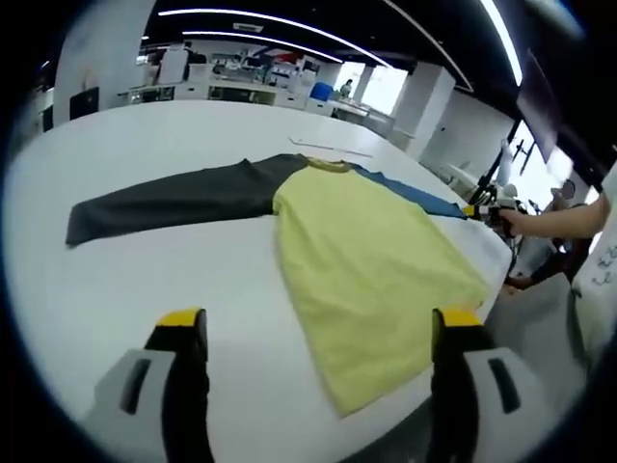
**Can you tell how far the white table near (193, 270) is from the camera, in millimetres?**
~165 mm

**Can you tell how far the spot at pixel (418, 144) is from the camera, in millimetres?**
~3992 mm

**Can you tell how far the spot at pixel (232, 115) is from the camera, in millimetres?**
~614 mm

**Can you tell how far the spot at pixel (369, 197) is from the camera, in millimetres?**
~390 mm

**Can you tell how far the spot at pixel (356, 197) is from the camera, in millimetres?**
~368 mm

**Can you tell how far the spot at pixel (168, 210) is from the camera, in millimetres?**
~202 mm

